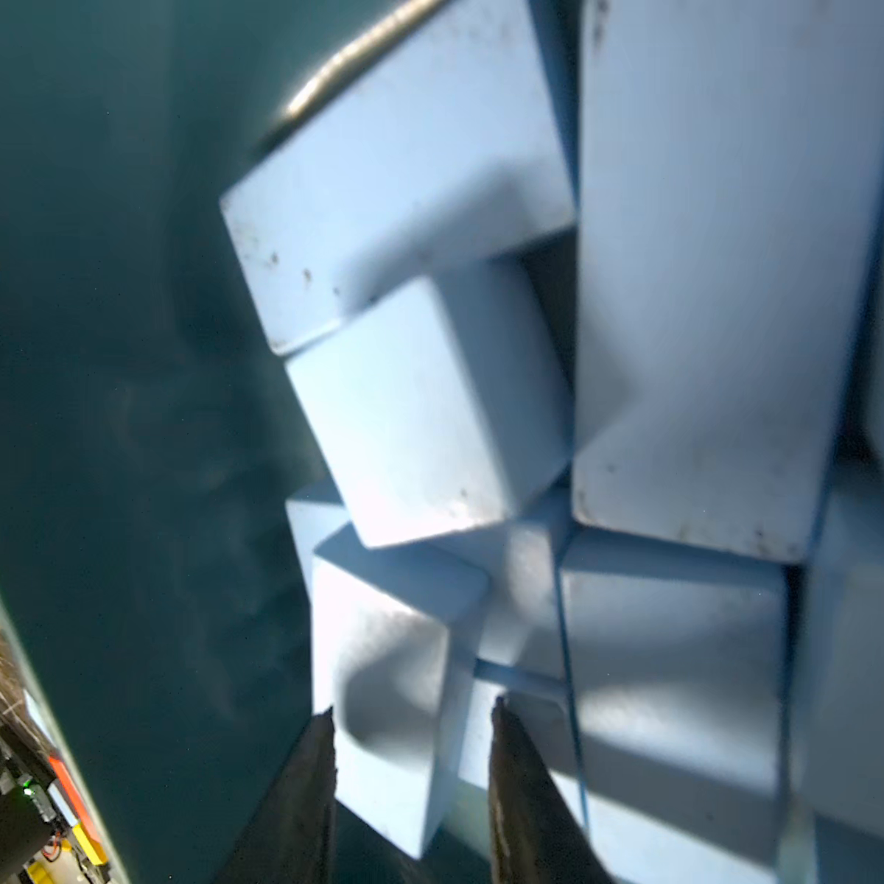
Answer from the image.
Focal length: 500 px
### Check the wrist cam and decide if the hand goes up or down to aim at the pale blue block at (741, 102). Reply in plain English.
Camera frame says up.

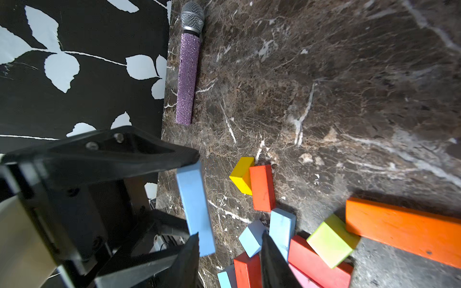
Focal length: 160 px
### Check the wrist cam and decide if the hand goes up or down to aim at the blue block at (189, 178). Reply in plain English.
Camera frame says up.

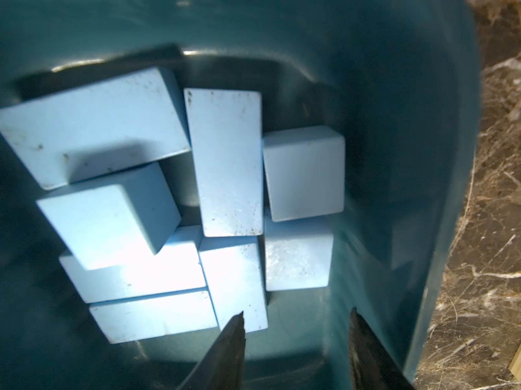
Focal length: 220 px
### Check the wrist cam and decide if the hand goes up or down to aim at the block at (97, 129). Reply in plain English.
Camera frame says up.

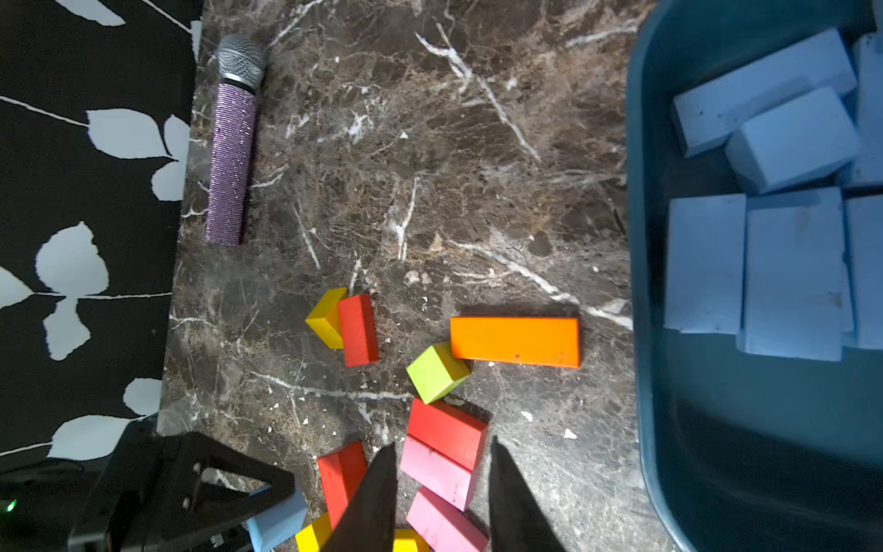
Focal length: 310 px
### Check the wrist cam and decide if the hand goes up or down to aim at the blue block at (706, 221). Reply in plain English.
Camera frame says up.

